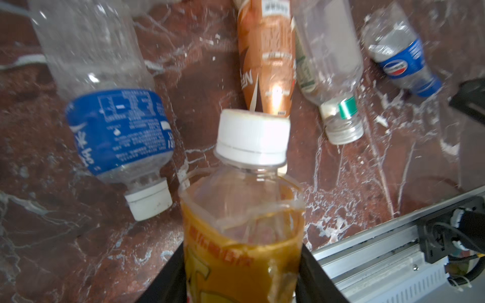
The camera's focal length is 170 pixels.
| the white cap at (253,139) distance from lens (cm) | 7 |
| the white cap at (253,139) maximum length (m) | 0.03 |
